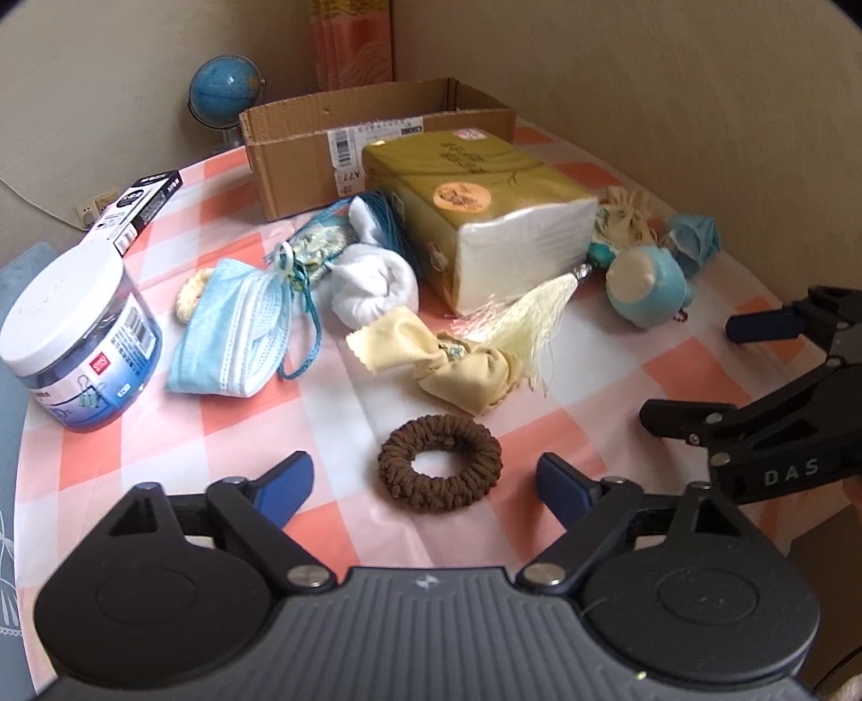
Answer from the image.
> How wide is the brown hair scrunchie seen at <441, 432> where the fingers would close on it in centimetres? Reply in plain English.
roughly 4.9 centimetres
> Now find how far the brown hair scrunchie seen at <441, 432> is from the tissue pack seen at <492, 222>. Answer in centimetres. Reply in plain English.
I'd say 10.0 centimetres.
> How far does the camera sit from the tissue pack seen at <492, 222> in centimetres? Reply in plain English.
Roughly 18.2 centimetres from the viewpoint.
> Which object lies further away from the lens, the brown hair scrunchie seen at <441, 432> or the globe seen at <226, 86>? Reply in plain English.
Farther: the globe
